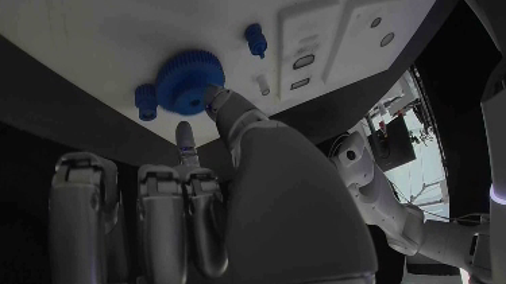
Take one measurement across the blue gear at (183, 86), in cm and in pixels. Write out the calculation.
Real size ≈ 5.4 cm
Endpoints: (166, 108), (210, 54)
Size in pixels = √((210 − 166)² + (108 − 54)²) = 70 px
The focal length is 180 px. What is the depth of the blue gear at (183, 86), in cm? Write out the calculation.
Depth = focal length × real size / size in pixels = 180 × 5.4 / 70 = 13.9 cm
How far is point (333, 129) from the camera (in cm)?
53.5
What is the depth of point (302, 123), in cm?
37.7
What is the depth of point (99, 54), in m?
0.099
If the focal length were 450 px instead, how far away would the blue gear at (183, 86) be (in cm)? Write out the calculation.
Depth = focal length × real size / size in pixels = 450 × 5.4 / 70 = 34.7 cm
